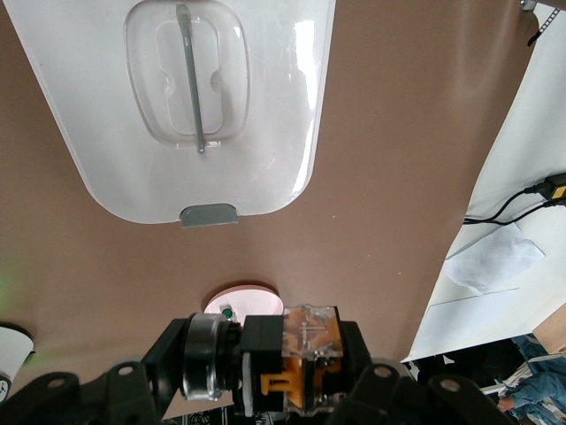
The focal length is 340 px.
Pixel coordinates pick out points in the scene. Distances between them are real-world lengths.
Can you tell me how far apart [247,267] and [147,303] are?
229 mm

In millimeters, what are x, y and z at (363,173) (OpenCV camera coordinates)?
(136, -73, 596)

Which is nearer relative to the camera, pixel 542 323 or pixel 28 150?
pixel 28 150

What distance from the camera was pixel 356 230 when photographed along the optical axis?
0.695m

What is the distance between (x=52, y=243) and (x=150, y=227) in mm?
162

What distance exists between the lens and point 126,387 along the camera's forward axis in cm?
10.3

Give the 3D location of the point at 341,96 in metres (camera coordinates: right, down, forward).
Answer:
(0.080, -0.172, 0.489)

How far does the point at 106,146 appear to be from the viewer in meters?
0.312

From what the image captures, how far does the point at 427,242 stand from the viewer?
0.771 metres

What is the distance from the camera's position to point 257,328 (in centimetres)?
13.9

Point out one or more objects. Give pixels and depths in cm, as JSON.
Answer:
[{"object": "orange switch", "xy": [306, 353], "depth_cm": 12.6}]

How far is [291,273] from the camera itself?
752mm

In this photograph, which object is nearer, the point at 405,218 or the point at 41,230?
the point at 41,230

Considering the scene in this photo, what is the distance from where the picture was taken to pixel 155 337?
0.822 meters

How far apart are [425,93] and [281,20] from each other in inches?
12.68

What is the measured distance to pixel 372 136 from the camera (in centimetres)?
54.7

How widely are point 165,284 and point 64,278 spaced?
181 mm

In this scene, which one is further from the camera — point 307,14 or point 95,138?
point 95,138
